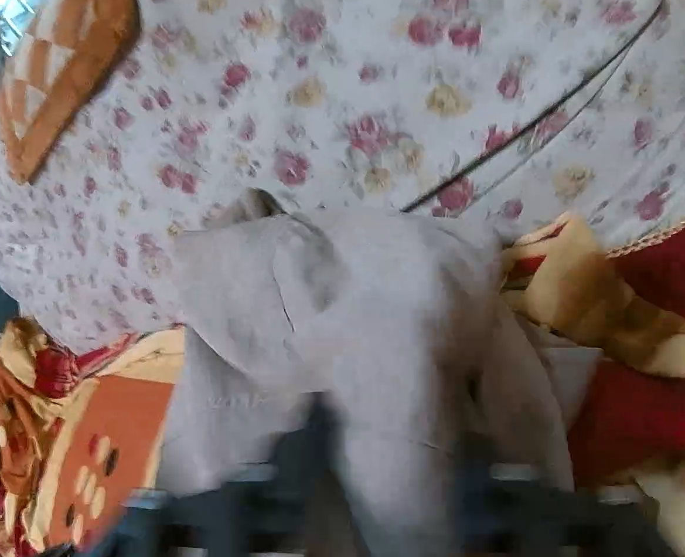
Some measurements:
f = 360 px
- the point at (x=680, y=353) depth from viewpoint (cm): 12.0
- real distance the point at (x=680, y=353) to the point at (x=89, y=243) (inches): 23.2
